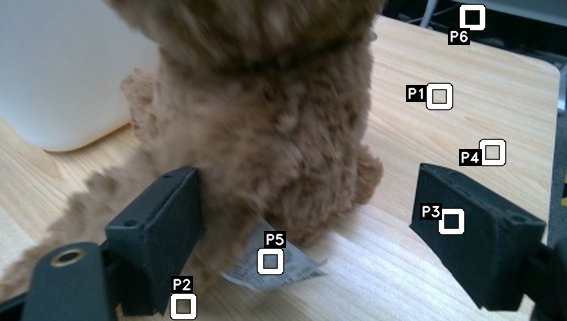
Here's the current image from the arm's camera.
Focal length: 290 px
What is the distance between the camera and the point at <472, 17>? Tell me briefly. I'd estimate 175 cm.
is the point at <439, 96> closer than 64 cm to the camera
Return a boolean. true
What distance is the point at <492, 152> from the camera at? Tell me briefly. About 27 cm.
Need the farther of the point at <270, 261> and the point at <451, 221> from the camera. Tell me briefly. Looks like the point at <270, 261>.
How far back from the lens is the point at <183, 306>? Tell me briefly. Roughly 17 cm from the viewpoint.
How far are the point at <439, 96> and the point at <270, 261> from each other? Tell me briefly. It comes to 29 cm.
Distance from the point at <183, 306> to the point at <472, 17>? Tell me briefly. I get 221 cm.
